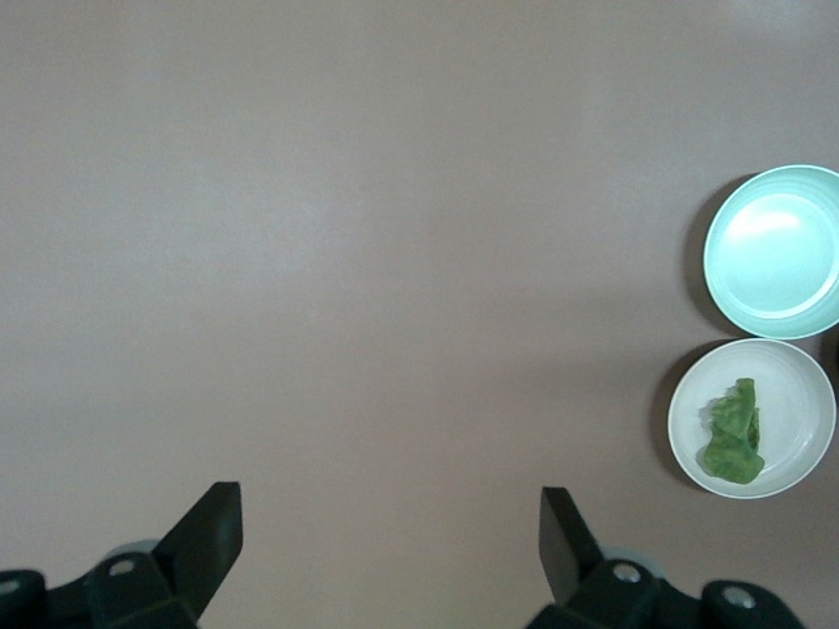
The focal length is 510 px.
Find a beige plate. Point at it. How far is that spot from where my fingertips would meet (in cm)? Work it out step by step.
Where the fingertips would meet: at (391, 512), depth ≈ 16.4 cm
Beige plate: at (802, 400), depth ≈ 61.3 cm
Forward = object depth − fingertip depth = 61.3 − 16.4 = 44.9 cm
Right of the fingertips ≈ 47.2 cm
Down from the fingertips ≈ 3.6 cm
Distance = √(forward² + right² + down²) = √(44.9² + 47.2² + 3.6²) = 65.2 cm
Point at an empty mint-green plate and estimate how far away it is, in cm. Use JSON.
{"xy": [780, 250], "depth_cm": 59.4}
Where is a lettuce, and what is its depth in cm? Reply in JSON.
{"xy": [734, 434], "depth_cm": 58.8}
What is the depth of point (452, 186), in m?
0.595
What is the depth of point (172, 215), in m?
0.602
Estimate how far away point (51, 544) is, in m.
0.656
